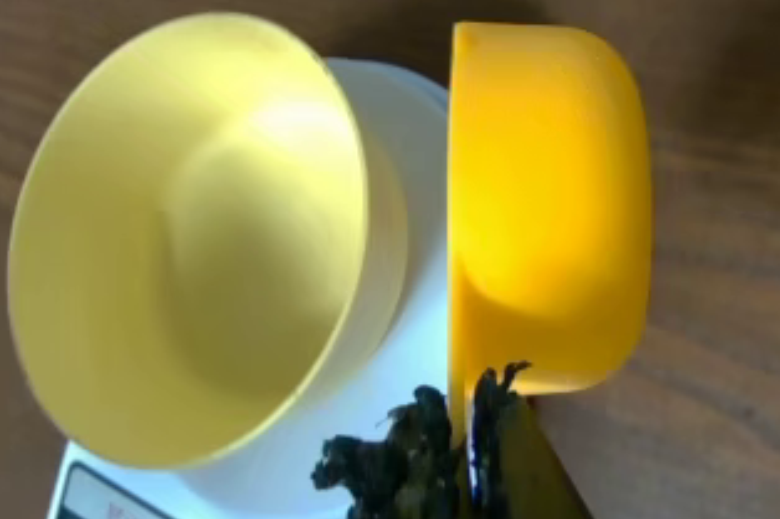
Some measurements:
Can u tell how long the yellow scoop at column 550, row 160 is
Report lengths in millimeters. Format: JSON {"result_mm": 63}
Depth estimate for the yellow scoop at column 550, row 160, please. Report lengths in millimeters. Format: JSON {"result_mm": 124}
